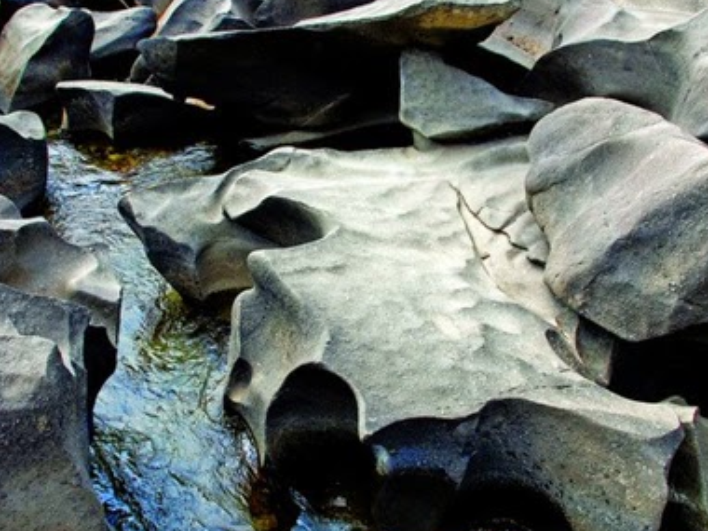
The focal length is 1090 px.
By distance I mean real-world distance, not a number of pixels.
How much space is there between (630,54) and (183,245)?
1.83m

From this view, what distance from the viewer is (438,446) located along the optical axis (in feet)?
9.03

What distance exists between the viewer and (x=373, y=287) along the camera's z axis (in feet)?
10.3

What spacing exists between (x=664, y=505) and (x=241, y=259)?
1.71 metres

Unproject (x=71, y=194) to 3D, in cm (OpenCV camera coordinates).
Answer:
(-123, -31, 474)

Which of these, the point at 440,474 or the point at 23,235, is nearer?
the point at 440,474

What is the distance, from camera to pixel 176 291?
3.97 metres

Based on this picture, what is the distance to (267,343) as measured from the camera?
10.3 ft

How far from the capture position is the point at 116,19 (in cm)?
582

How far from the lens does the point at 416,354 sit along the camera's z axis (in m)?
2.90

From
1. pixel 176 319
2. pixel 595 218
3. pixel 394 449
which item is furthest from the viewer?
pixel 176 319

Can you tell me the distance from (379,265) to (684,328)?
0.89 metres

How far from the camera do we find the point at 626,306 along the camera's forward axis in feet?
10.1

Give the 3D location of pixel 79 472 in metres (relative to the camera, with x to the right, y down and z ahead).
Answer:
(-0.59, 0.45, 2.35)

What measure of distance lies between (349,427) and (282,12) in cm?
269

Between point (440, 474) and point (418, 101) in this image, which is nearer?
point (440, 474)

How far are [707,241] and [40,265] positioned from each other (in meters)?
1.92

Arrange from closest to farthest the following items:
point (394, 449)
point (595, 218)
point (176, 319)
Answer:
1. point (394, 449)
2. point (595, 218)
3. point (176, 319)

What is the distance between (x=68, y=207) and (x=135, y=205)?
2.74 feet

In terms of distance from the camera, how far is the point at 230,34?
461cm

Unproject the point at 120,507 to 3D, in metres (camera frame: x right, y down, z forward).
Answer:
(-0.63, 0.65, 2.94)

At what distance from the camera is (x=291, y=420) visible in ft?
9.84
